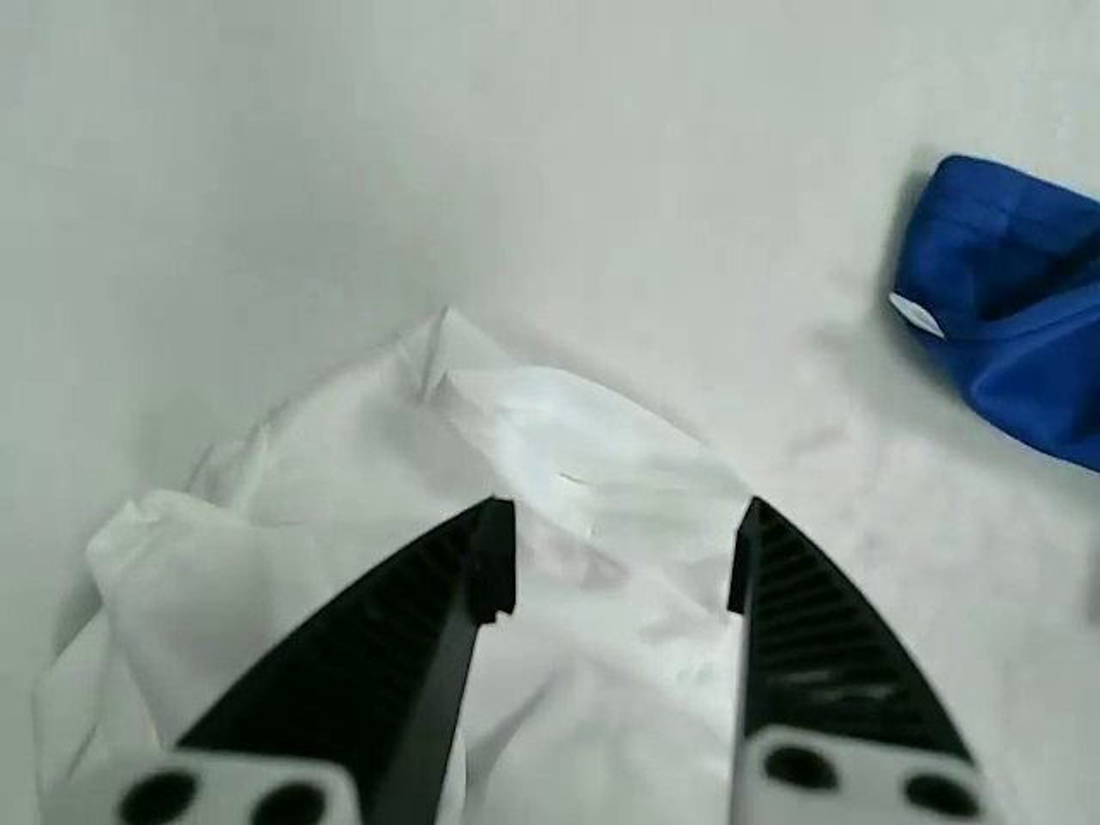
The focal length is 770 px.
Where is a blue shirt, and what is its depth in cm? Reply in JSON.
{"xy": [1023, 293], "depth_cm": 22.0}
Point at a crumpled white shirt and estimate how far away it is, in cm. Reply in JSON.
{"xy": [568, 447], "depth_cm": 24.4}
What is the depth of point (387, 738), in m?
0.083
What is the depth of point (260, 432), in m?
0.261
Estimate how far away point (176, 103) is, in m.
0.283
